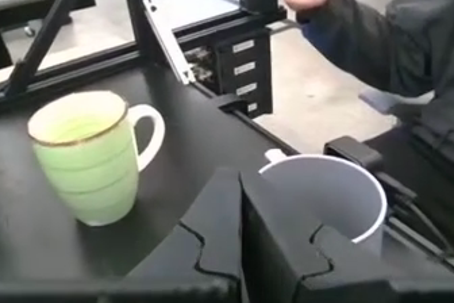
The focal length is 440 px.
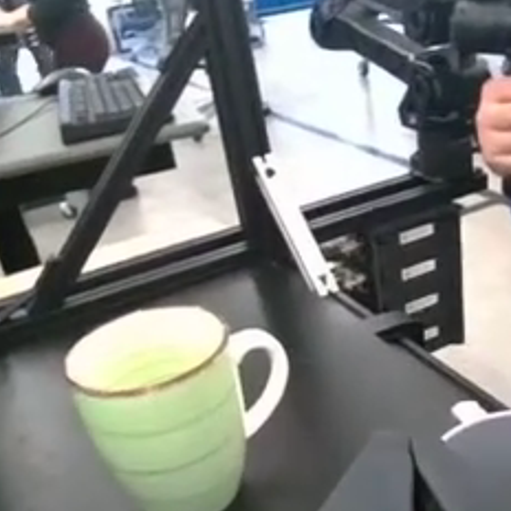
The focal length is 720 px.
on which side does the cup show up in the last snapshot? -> Left.
